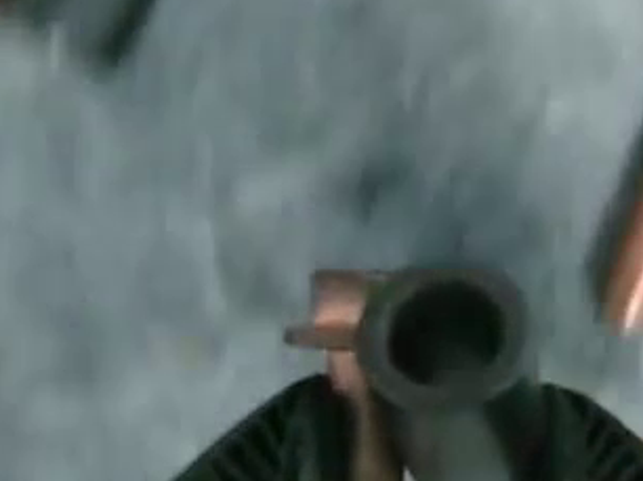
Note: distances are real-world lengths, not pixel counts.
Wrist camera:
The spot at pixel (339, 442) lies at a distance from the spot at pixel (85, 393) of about 0.05 m.
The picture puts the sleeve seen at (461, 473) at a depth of 0.11 m.
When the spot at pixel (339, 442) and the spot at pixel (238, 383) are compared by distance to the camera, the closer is the spot at pixel (339, 442).
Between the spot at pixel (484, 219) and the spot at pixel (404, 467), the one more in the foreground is the spot at pixel (404, 467).
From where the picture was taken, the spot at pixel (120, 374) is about 0.15 m away.
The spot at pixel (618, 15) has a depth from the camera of 0.14 m.
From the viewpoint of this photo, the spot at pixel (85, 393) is 0.15 m away.
